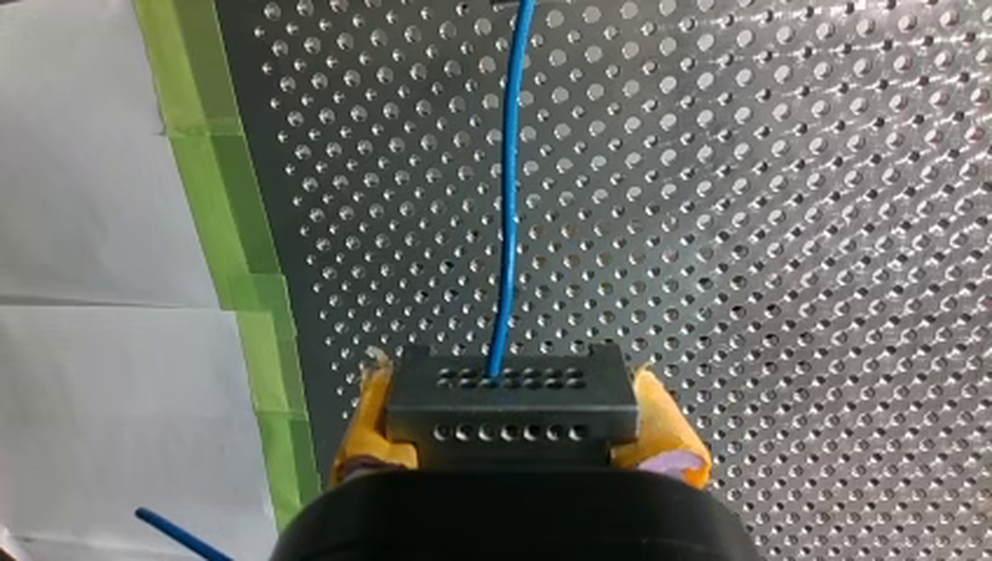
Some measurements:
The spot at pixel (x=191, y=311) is 0.0 inches above the work surface.
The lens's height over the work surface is 16.3 inches.
